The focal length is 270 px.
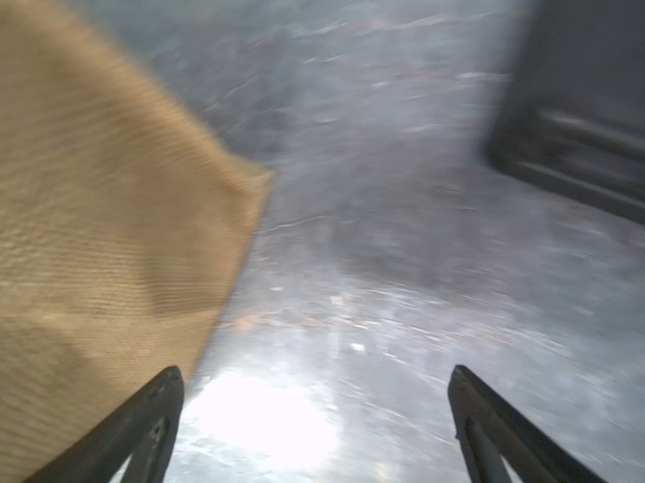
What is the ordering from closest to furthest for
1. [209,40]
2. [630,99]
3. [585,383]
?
1. [630,99]
2. [585,383]
3. [209,40]

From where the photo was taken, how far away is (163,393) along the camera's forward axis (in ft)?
0.287

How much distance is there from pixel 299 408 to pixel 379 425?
51 millimetres

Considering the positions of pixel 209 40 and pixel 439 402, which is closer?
pixel 439 402

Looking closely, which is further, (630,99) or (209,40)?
(209,40)

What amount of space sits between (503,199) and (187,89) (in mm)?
239

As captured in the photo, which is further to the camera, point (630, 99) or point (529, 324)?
point (529, 324)

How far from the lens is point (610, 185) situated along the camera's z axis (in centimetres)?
13.2

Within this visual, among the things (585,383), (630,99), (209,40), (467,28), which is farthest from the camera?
(209,40)

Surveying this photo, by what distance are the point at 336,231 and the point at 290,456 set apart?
0.455 ft

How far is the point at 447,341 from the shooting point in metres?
0.172

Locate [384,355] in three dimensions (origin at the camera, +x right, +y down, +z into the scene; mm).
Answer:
(39, 67, 176)

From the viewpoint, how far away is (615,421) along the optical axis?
0.519ft

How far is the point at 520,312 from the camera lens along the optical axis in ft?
0.551

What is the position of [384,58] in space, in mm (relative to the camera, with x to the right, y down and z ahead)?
(43, -121, 189)

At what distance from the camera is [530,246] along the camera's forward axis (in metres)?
0.169

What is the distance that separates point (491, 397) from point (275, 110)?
195 mm

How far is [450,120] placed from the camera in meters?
0.180

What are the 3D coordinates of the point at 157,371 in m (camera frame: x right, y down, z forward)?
(-0.091, 0.067, 0.150)

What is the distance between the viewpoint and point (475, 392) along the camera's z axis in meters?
0.081

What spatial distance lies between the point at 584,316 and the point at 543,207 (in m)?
0.063

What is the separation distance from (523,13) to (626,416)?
0.234 metres

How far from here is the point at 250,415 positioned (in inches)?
7.25
